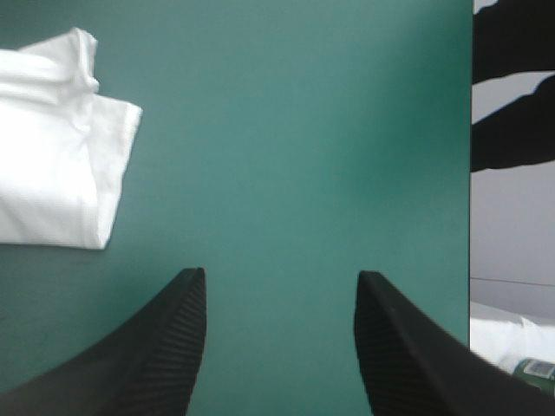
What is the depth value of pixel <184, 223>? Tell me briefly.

Around 34.6 cm.

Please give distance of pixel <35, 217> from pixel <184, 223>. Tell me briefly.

Estimated: 10.5 cm.

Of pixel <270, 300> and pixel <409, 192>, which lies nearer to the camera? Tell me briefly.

It looks like pixel <270, 300> is nearer.

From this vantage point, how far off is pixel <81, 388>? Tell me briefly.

The depth is 6.5 cm.

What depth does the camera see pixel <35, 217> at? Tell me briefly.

The depth is 31.0 cm.

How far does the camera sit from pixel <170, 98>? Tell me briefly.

About 36.2 cm.

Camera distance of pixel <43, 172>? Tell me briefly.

Close to 31.8 cm.

